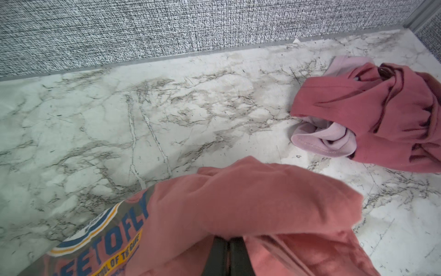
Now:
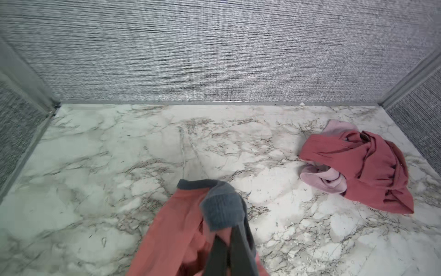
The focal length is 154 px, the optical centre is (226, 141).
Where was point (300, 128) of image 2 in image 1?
[293, 74]
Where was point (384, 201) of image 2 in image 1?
[409, 159]
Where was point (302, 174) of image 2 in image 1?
[294, 137]
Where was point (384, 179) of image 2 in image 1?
[414, 128]
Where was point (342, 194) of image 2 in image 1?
[349, 156]
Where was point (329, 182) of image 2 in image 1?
[331, 143]
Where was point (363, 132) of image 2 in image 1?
[383, 64]
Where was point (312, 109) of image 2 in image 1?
[310, 46]
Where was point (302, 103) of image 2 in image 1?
[296, 39]
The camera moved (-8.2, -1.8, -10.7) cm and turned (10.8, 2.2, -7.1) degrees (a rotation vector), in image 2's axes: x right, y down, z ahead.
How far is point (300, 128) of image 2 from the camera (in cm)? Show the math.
Match in image 1: (293, 74)
Lens distortion: small, but non-square pixels can throw off triangulation
Depth by eye: about 49.8 cm
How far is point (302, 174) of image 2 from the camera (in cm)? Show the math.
Match in image 1: (294, 137)
Lens distortion: small
With the camera's turn undone = (294, 137) rotated by (-10.8, -2.2, 7.1) degrees = (286, 174)
Shift in x = 286 - 302 = -16 px
Pixels from centre = 286 - 226 = 60 px
Depth = (focal length * move right - pixels from centre * move ahead) / shift = (154 * (-8.2) - 60 * (-10.7)) / (-16) = (-1262.8 - (-642)) / (-16) = -620.8 / (-16) = 38.8 cm
